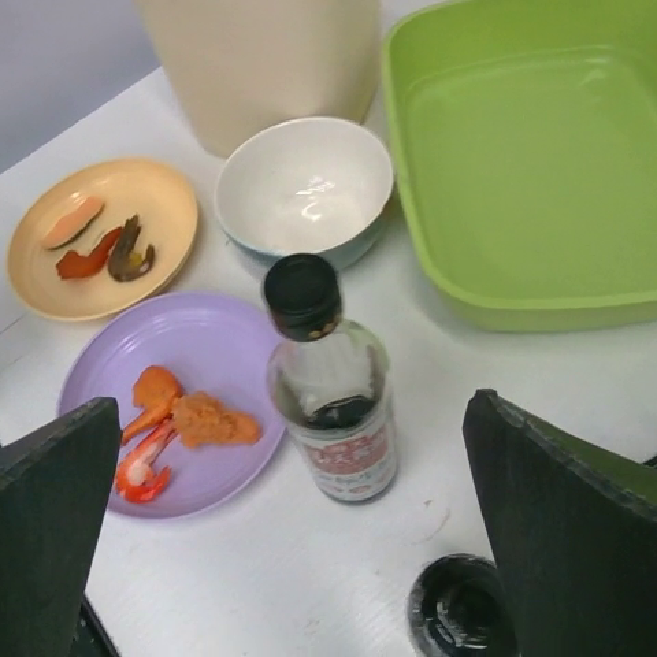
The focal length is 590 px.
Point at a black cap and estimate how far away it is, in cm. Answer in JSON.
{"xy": [301, 286], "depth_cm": 23.2}
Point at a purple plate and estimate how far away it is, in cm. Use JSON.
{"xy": [200, 334], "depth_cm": 51.8}
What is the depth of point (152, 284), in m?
0.556
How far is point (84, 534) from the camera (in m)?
0.122
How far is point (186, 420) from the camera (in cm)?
45.3
